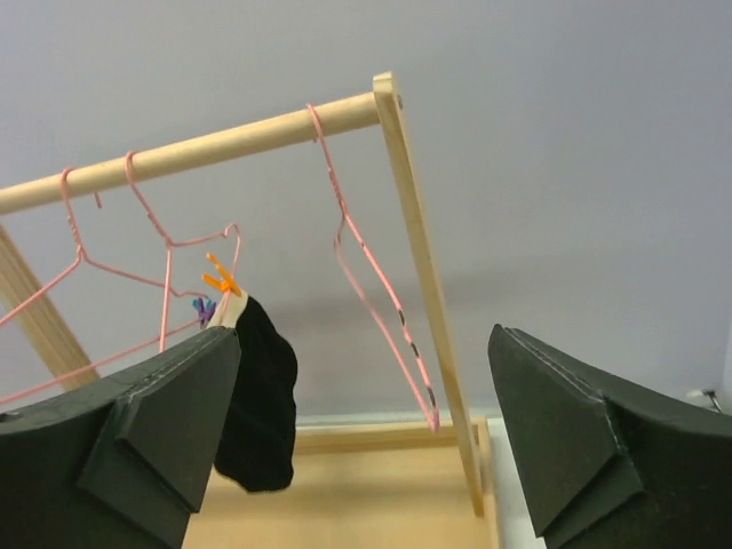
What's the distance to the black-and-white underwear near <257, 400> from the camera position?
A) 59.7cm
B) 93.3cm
A) 59.7cm
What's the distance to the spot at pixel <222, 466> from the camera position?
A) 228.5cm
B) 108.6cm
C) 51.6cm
C) 51.6cm
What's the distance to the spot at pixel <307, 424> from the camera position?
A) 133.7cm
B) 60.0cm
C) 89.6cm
C) 89.6cm
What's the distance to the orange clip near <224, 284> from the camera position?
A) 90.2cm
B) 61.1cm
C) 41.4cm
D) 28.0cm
B) 61.1cm
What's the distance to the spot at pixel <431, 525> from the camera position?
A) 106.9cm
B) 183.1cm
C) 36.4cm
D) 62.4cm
D) 62.4cm
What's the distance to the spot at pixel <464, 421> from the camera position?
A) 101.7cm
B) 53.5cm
B) 53.5cm
